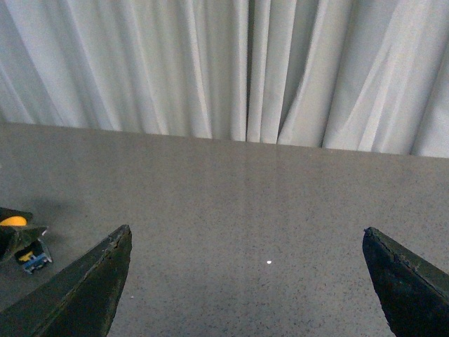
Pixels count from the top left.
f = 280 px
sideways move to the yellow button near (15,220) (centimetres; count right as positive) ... -27
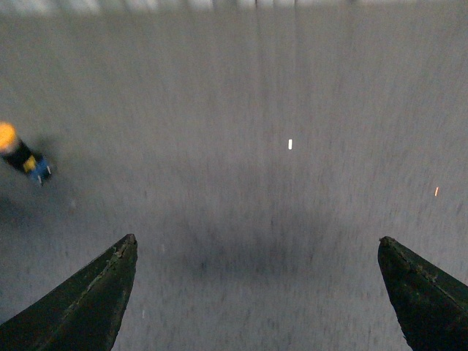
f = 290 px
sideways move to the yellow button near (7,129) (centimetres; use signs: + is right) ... -26
